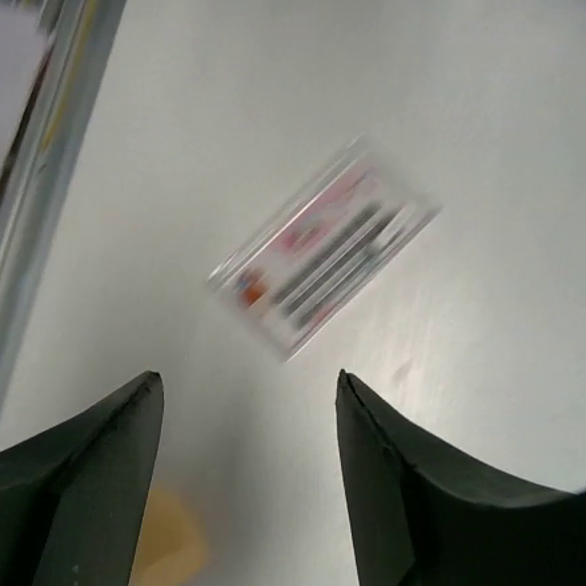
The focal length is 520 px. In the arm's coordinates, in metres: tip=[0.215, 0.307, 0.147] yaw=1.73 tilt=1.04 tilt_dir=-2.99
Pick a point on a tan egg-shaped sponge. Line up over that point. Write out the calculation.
Tan egg-shaped sponge: pixel (165, 540)
Where the gripper would land: (258, 395)
Gap right in the picture ≈ -0.044 m
Gap up in the picture ≈ -0.070 m
Picture right, in the arm's axes = (cos(yaw), sin(yaw)) = (cos(1.73), sin(1.73)) = (-0.159, 0.987)
Picture up, in the arm's axes = (-sin(yaw), cos(yaw)) = (-0.987, -0.159)
Move = gap right · picture right + gap up · picture up = -0.044 · (-0.159, 0.987) + (-0.070) · (-0.987, -0.159) = (0.076, -0.032) m
New position = tip + move = (0.215, 0.307) + (0.076, -0.032) = (0.291, 0.275) m
Distance to move = √(0.076² + (-0.032)²) = 0.082 m
Already lined up (within 0.02 m)? 0.082 ≥ 0.02, so no
